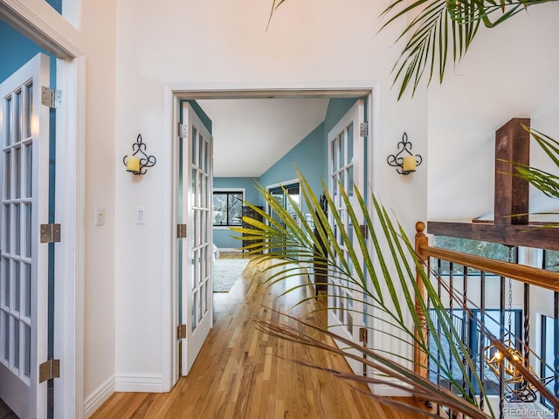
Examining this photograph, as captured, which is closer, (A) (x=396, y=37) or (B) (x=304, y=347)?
(A) (x=396, y=37)

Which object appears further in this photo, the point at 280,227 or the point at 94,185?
the point at 94,185

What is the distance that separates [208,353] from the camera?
224 cm

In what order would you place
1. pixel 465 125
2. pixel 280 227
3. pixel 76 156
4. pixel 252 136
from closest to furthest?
1. pixel 280 227
2. pixel 76 156
3. pixel 465 125
4. pixel 252 136

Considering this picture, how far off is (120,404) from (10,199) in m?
1.36

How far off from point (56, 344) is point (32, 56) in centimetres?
166

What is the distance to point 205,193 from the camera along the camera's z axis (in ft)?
8.58

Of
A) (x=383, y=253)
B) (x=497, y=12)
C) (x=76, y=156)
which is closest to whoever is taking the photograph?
(x=76, y=156)

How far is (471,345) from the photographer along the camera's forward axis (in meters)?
1.41

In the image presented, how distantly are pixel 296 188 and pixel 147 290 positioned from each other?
427cm

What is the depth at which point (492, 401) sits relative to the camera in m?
4.52

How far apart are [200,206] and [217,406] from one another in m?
1.45

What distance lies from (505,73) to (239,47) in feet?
8.71

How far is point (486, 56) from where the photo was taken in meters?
2.56

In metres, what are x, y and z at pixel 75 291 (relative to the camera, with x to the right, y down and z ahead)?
(-1.08, 0.43, 1.48)

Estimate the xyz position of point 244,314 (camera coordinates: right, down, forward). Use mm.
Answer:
(-382, 1165, 3082)

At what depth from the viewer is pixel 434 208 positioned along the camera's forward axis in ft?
16.1

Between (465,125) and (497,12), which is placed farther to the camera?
(465,125)

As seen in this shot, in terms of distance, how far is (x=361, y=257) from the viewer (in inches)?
75.9

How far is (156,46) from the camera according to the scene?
5.94ft

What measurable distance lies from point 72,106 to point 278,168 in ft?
17.8

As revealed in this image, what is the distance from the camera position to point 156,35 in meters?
1.81

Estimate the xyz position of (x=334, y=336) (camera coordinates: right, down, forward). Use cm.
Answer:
(12, 27, 59)
